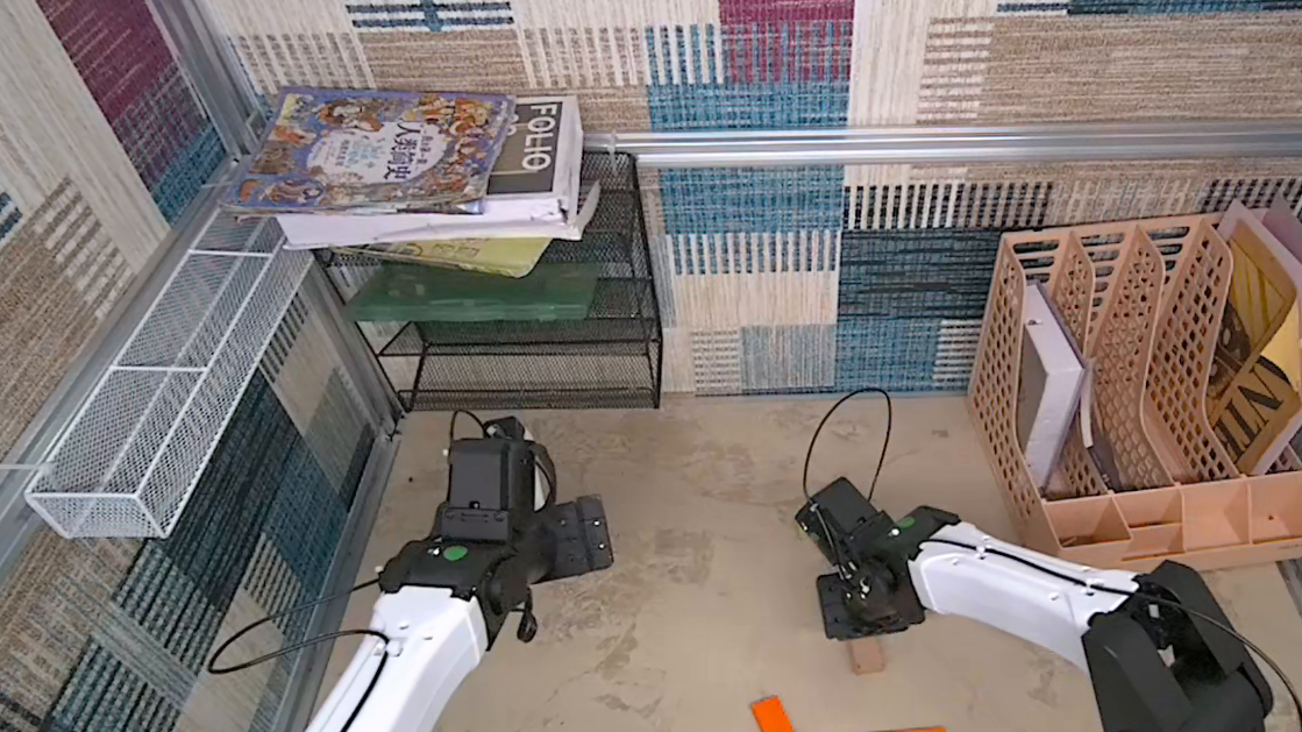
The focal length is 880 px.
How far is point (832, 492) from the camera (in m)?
0.801
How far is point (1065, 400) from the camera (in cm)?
99.4
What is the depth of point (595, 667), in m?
0.975
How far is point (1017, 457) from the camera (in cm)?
106.3
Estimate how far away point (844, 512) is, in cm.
79.5
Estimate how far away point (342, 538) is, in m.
1.154
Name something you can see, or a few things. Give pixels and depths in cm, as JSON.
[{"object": "black wire shelf rack", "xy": [440, 364], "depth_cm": 121.1}, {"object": "yellow black magazine", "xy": [1258, 407], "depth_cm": 100.3}, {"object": "pink desk file organizer", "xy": [1107, 438], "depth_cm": 115.0}, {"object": "white box in organizer", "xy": [1050, 372], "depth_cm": 96.3}]
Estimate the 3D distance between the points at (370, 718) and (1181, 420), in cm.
100.4
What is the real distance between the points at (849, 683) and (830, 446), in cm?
35.3
